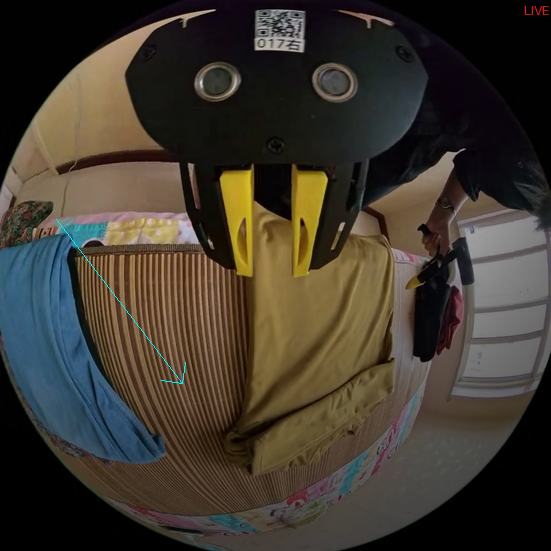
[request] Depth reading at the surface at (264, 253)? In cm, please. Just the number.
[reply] 23.8
